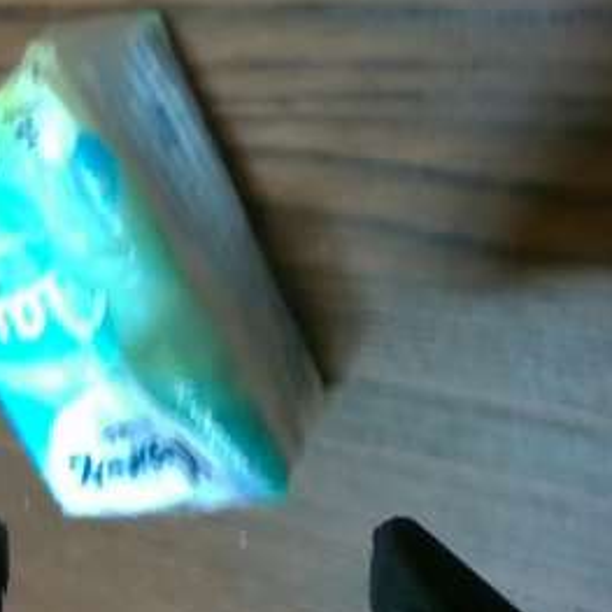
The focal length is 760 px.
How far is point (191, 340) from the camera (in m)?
0.107
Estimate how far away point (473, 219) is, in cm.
10.9
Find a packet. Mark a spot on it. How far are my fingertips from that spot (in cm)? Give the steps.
Where the fingertips would meet: pixel (203, 553), depth: about 9.5 cm
Packet: pixel (108, 280), depth: about 10.4 cm
Ahead = object depth - fingertip depth = 10.4 - 9.5 = 0.9 cm
Right of the fingertips: about -1.3 cm
Down from the fingertips: about -3.4 cm
Distance = sqrt(ahead^2 + right^2 + down^2) = sqrt(0.9^2 + (-1.3)^2 + (-3.4)^2) = 3.7 cm
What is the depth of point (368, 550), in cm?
14.4
